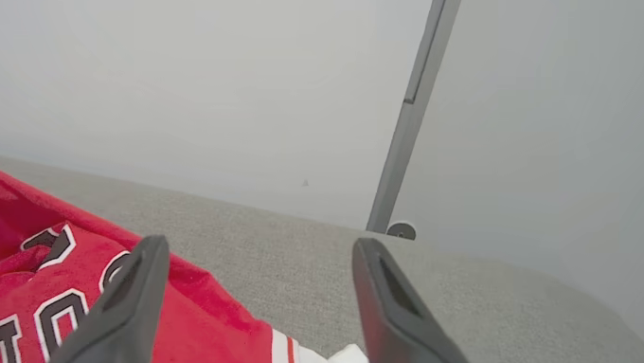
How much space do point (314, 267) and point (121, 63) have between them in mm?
391

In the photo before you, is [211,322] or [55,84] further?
[55,84]

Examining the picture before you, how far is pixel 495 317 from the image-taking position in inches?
15.48

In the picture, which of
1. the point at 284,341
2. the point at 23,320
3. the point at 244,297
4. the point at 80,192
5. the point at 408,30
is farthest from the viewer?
the point at 408,30

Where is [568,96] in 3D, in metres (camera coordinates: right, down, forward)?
(0.302, -0.106, 0.617)

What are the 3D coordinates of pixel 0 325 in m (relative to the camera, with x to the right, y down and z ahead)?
(-0.157, 0.071, 0.208)

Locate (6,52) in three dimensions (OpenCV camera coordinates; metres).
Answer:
(-0.425, -0.174, 0.568)

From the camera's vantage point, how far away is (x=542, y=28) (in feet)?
1.91

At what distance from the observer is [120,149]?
0.63 meters

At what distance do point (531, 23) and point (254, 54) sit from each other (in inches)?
13.02

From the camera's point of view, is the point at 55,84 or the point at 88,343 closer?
the point at 88,343

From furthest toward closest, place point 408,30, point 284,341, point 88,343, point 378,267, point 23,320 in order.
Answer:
point 408,30, point 284,341, point 23,320, point 378,267, point 88,343

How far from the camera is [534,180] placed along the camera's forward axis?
66.7 centimetres

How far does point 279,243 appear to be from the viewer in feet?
1.33

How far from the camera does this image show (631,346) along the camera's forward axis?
0.42 meters

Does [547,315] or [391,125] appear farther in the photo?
[391,125]

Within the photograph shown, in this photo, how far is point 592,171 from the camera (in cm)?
65.9

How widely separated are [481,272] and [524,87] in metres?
0.28

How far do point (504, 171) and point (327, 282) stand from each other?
0.39 meters

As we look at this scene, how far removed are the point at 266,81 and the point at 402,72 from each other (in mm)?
169

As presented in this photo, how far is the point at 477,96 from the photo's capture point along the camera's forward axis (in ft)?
2.03

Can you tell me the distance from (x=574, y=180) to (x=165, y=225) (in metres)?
0.55

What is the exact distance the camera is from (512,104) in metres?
0.62
